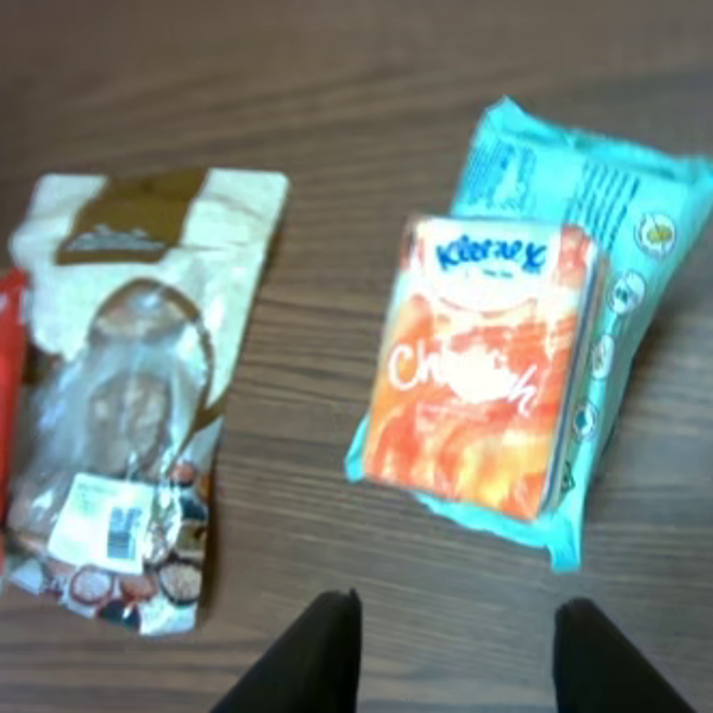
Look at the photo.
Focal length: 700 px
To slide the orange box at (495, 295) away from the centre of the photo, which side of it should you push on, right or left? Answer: left
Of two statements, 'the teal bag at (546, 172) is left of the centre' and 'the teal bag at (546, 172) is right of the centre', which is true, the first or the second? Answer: the second
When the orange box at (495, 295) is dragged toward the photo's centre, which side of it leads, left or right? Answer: left
